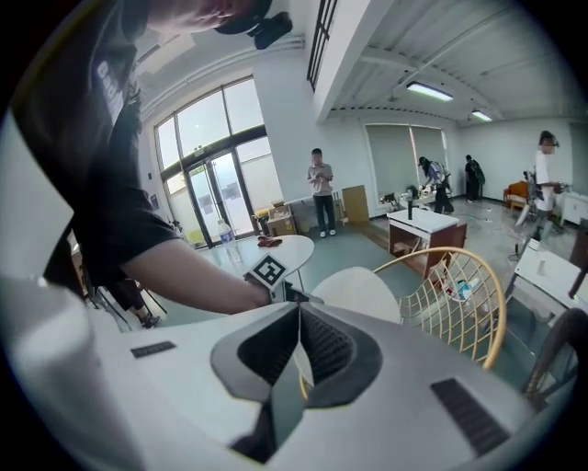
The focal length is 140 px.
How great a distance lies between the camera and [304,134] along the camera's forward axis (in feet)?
9.479

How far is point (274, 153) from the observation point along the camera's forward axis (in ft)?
9.877

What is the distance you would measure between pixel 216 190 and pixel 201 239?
158.8 centimetres

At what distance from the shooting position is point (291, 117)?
9.006ft

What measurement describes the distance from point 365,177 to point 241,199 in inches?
130.56

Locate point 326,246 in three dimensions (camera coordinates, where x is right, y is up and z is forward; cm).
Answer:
(44.8, -16.9, 213.2)

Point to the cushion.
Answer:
(363,289)

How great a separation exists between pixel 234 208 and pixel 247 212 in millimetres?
386

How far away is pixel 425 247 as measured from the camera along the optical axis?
1122 millimetres

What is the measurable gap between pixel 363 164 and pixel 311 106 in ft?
6.315

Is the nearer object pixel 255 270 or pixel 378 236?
pixel 255 270

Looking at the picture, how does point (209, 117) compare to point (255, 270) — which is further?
point (209, 117)

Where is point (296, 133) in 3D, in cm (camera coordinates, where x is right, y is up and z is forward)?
(-3.6, 240.1, 287.7)

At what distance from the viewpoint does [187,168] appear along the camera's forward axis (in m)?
3.180

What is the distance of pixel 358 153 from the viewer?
3.027 m

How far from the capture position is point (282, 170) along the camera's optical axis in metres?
3.137

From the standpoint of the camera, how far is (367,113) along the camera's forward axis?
2.682 meters

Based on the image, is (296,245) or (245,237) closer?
(296,245)
